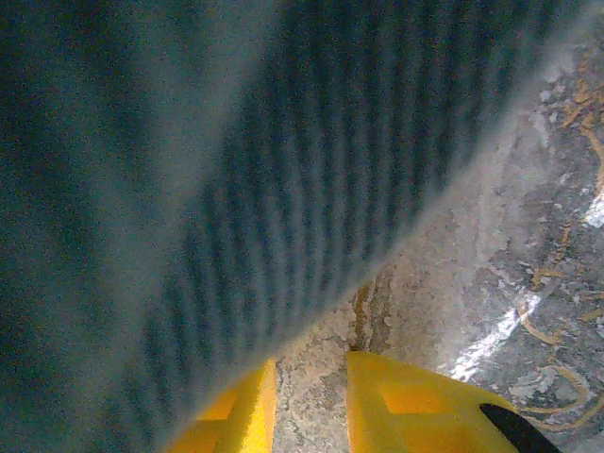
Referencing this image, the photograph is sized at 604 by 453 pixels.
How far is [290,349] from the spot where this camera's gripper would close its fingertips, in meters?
0.006

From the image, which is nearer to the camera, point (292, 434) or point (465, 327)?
point (465, 327)

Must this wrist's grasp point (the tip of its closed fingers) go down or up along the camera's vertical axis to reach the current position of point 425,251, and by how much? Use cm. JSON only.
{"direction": "up", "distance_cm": 3.0}

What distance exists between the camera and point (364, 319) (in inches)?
3.46

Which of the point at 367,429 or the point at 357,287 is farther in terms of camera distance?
the point at 357,287

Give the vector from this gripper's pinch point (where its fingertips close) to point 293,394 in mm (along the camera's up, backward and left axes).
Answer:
(-10, -6, 4)

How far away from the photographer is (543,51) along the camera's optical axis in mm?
63

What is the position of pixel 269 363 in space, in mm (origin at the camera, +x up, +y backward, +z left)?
(-32, -85, 8)

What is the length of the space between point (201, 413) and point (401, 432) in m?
0.04

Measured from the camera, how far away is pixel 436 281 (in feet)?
0.27

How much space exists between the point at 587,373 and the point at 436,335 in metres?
0.04

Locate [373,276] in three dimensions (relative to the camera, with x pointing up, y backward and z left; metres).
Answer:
(-0.011, -0.084, -0.016)

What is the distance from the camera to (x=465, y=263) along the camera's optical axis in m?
0.08

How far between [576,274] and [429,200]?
0.113 ft

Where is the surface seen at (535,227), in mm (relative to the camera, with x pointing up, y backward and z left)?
(0, -74, -47)

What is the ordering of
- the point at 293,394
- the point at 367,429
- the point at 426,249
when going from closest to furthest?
1. the point at 367,429
2. the point at 426,249
3. the point at 293,394

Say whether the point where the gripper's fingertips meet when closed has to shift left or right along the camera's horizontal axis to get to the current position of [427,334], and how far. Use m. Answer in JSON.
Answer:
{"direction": "right", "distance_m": 0.028}

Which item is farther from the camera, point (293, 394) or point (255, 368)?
point (293, 394)

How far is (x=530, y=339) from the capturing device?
0.08 meters

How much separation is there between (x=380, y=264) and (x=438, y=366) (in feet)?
0.10

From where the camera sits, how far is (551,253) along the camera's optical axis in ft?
0.25

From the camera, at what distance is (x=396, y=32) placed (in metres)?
0.07

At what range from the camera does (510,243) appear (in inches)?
2.99

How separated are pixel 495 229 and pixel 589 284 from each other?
0.076 feet

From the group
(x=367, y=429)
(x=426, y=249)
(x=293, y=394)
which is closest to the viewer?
(x=367, y=429)

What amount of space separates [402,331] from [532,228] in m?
0.04

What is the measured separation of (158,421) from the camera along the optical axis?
0.06 metres
